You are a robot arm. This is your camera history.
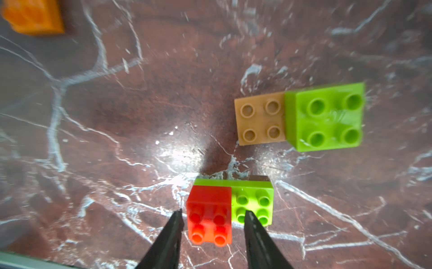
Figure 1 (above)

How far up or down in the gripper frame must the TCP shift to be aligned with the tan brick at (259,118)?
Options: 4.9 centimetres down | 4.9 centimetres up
4.9 centimetres up
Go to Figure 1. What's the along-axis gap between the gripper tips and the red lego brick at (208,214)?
0.7 centimetres
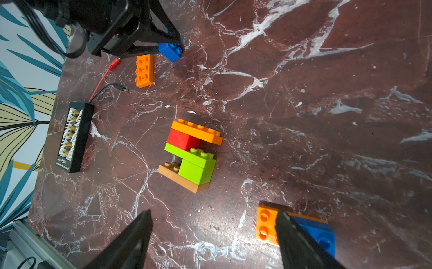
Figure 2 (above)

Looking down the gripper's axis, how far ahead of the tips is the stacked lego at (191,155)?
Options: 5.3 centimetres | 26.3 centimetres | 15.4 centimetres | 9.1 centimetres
9.1 centimetres
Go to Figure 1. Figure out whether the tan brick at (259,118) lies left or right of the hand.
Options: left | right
right
